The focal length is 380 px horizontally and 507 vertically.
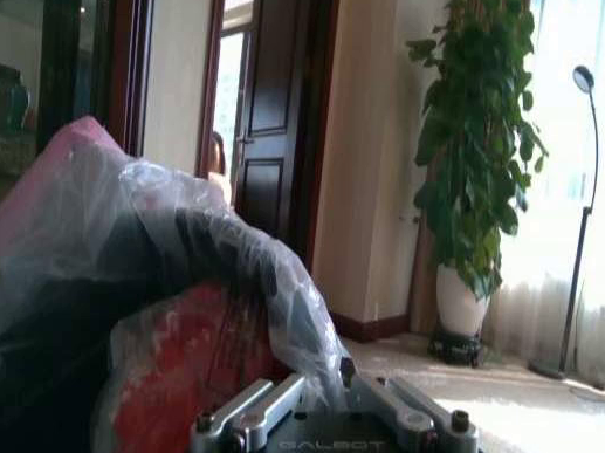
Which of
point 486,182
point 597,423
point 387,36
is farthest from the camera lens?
point 387,36

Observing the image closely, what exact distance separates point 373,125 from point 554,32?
4.630ft

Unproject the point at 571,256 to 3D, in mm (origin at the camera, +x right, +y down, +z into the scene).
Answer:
(1736, 149, 2451)

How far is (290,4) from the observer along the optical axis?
2689 millimetres

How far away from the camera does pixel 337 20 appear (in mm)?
2500

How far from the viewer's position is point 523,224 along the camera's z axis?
103.99 inches

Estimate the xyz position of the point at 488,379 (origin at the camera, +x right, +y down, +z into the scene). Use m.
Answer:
(1.012, 0.628, 2.051)

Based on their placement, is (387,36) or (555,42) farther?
(555,42)

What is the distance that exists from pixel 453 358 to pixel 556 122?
1408 millimetres

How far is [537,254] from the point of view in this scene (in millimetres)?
2582

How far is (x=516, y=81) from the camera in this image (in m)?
2.134

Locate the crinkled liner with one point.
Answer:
(214,249)

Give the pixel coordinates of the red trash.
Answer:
(173, 390)

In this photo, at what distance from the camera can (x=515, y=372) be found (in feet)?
7.371

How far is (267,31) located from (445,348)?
208.8 centimetres

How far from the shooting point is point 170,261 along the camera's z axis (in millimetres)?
211

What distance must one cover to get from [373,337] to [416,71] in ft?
4.391

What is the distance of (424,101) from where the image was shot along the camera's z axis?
8.707 feet

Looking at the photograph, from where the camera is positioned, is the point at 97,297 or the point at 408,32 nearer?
the point at 97,297
